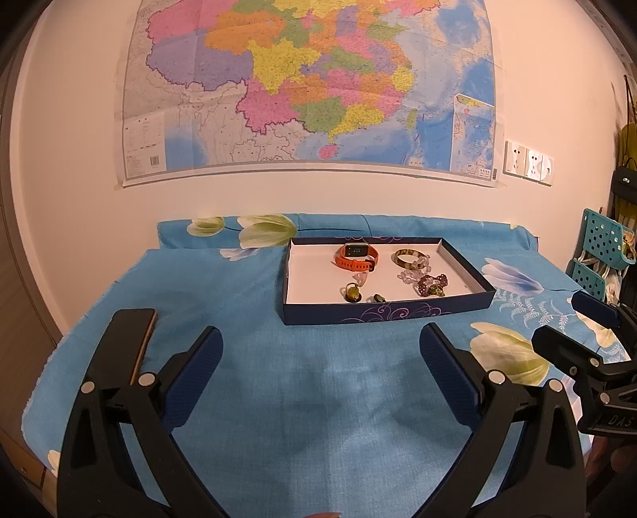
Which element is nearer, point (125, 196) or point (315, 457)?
point (315, 457)

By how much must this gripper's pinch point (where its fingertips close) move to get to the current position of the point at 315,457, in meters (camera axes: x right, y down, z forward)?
(-0.003, 0.118, 0.010)

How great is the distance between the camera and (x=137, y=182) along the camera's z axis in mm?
448

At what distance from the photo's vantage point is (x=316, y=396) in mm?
195

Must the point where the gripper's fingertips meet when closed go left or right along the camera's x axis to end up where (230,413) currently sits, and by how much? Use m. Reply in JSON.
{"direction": "left", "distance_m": 0.077}

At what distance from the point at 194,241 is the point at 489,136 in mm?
733

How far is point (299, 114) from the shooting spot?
41.8cm

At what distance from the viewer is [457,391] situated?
0.068m

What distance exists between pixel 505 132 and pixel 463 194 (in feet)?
0.721

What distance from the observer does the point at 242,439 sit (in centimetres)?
15.0

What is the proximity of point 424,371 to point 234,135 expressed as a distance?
50.4 centimetres

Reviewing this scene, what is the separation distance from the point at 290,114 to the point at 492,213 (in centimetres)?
55.0

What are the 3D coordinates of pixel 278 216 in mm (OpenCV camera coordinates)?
(-85, -83, 496)

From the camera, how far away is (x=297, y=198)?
495 millimetres

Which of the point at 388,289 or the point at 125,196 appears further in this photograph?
the point at 125,196

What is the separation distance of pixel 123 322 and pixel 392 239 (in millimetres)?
460

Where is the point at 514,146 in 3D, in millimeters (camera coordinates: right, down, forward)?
(505, -289, 437)

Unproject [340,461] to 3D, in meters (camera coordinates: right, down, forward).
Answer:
(0.016, 0.155, 0.137)

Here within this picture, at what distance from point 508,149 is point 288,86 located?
54.8 cm

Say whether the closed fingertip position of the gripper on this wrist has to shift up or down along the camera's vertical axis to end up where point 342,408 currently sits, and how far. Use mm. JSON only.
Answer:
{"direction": "down", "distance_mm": 97}

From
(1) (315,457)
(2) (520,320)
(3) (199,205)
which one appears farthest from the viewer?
(3) (199,205)

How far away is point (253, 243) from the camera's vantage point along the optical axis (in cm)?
49.9

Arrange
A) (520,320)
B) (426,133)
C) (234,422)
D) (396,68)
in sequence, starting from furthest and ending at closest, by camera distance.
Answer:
1. (426,133)
2. (396,68)
3. (520,320)
4. (234,422)

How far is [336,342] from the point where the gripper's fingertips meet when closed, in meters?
0.141

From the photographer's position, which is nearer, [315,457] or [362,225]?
[315,457]

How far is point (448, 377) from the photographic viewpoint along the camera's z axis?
0.077m

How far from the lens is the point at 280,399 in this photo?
0.623 feet
